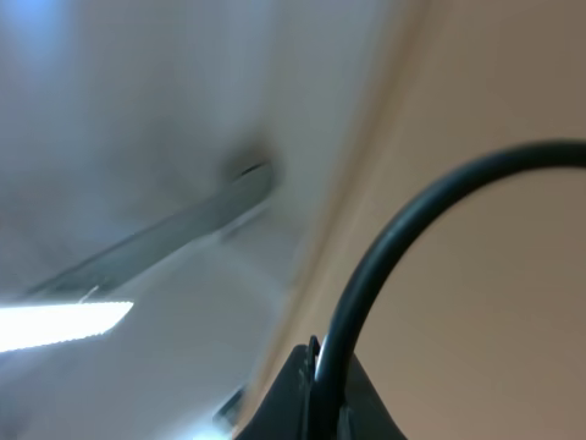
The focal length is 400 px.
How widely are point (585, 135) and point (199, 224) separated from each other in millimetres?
2051

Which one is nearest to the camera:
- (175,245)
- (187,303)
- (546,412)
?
(546,412)

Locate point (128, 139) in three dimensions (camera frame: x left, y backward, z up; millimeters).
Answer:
(808, -2029, 397)

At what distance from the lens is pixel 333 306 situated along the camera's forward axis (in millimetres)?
524

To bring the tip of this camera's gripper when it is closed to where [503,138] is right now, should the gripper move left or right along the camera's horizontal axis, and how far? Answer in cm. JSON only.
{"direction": "right", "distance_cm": 15.4}

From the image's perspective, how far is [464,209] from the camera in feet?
1.111

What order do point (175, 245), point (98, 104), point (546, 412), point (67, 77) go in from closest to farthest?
1. point (546, 412)
2. point (67, 77)
3. point (98, 104)
4. point (175, 245)

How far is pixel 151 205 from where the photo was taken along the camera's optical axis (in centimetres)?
235.4

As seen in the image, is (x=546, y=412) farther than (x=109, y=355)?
No

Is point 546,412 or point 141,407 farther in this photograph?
point 141,407

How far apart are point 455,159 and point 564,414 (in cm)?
26.5

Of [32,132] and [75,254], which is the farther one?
[75,254]

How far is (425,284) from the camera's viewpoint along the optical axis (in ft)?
1.318

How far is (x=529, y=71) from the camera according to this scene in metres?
0.260

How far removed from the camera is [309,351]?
0.087 m

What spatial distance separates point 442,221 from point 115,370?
242.5 centimetres

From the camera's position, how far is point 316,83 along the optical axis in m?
1.859

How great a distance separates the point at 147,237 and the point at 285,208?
80.3cm

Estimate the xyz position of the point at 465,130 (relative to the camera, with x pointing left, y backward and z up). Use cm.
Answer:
(-13.9, -30.7, 7.2)

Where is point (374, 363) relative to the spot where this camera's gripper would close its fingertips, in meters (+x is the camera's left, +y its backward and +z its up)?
(-0.100, -0.422, -0.155)

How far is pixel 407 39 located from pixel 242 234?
2472 mm

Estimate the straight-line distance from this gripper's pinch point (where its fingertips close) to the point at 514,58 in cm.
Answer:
26.8

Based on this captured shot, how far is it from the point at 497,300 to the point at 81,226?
2.140m

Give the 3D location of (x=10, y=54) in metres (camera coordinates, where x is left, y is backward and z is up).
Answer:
(1.014, -1.504, 0.597)

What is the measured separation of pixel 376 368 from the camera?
0.516 metres

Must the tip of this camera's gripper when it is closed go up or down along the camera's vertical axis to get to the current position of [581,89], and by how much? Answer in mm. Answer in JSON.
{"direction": "up", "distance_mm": 120}

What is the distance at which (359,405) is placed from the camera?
0.063 meters
